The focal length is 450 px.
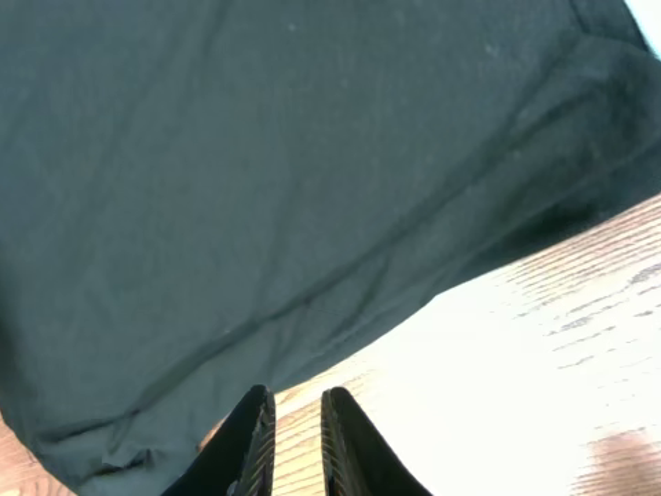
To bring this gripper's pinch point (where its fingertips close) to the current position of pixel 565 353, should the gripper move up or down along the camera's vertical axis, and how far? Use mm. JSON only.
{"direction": "down", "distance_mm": 25}

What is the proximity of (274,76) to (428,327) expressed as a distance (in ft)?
0.598

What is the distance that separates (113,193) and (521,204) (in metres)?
0.289

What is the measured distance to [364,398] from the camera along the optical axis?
1.034 feet

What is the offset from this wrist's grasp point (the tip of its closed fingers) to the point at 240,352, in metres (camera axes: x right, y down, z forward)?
(-0.062, 0.045, 0.245)

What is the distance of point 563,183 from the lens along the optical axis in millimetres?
238

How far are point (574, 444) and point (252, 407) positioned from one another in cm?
26.7

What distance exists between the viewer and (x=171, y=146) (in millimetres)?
310

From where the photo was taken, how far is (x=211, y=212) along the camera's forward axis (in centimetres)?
31.4

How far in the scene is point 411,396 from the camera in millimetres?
302

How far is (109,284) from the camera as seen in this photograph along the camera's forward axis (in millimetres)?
368

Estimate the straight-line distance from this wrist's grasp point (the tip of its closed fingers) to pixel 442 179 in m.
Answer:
0.191

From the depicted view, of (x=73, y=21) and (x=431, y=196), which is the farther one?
(x=73, y=21)

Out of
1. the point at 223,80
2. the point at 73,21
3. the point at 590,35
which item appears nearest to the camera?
the point at 590,35

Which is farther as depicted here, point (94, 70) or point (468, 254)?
point (94, 70)

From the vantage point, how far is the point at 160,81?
0.298 m

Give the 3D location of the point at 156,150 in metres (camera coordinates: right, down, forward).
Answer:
(-0.127, -0.071, 0.315)

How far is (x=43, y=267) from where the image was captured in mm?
391

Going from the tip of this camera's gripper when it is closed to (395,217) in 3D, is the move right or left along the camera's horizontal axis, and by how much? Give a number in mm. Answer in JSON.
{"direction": "right", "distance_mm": 46}

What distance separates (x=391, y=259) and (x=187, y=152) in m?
0.159

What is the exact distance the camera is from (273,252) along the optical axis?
1.005 feet

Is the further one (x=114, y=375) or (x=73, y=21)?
(x=114, y=375)

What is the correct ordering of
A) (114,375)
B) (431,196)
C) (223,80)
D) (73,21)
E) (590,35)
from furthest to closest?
(114,375), (73,21), (223,80), (431,196), (590,35)

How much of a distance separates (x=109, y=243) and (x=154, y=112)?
11.9 centimetres

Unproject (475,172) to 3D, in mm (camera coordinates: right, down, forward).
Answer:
(79, -41, 250)

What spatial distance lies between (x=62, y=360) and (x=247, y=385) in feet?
0.686

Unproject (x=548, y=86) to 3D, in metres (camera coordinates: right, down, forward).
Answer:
(0.107, -0.080, 0.228)
